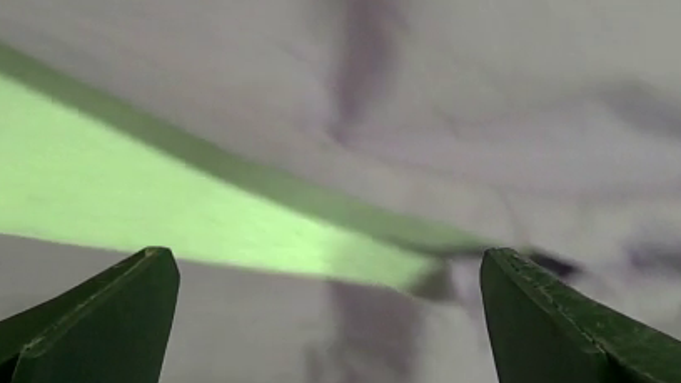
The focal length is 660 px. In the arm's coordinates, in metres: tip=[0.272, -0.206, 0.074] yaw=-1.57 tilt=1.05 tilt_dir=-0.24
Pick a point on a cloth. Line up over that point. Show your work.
Cloth: at (479, 112)
Where the gripper would land: (253, 260)
Error right in the image ≈ 0.084 m
Error up in the image ≈ 0.054 m
Image right, in the arm's axes = (cos(yaw), sin(yaw)) = (cos(-1.57), sin(-1.57)) = (0.001, -1.000)
Image up, in the arm's axes = (-sin(yaw), cos(yaw)) = (1.000, 0.001)
Move = error right * image right + error up * image up = 0.084 * (0.001, -1.000) + 0.054 * (1.000, 0.001) = (0.054, -0.084) m
New position = tip + move = (0.272, -0.206) + (0.054, -0.084) = (0.326, -0.290) m
Distance to move = sqrt(0.054^2 + (-0.084)^2) = 0.100 m
Lined up before moving (within 0.02 m)? 0.100 >= 0.02, so no
